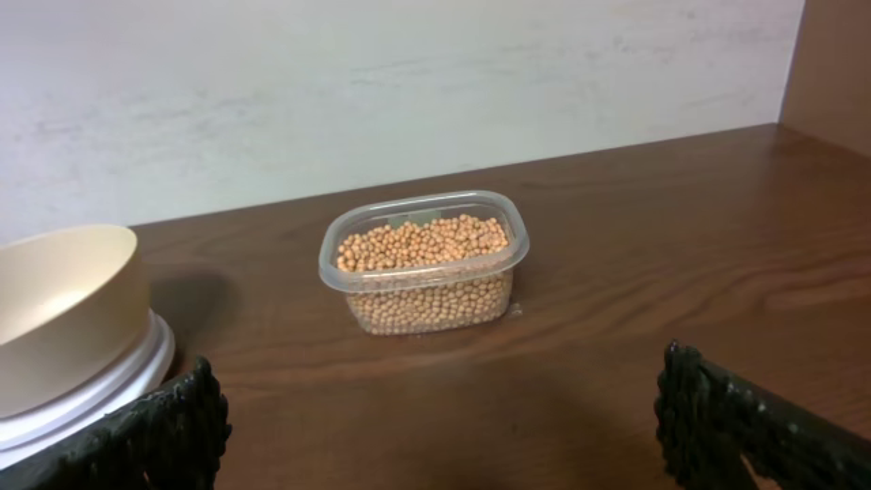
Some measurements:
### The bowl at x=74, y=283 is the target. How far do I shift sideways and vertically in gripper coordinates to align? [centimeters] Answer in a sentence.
The sideways and vertical offset from the gripper's axis to the bowl at x=74, y=283 is 30.4 cm left and 11.4 cm down.

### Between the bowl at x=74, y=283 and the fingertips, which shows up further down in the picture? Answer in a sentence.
The fingertips are further down in the picture.

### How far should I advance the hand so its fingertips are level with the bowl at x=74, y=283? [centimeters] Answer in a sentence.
The fingertips would come level with the bowl at x=74, y=283 after a forward move of 24.8 cm.

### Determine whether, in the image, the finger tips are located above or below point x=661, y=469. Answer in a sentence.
In the image, the finger tips are above point x=661, y=469.

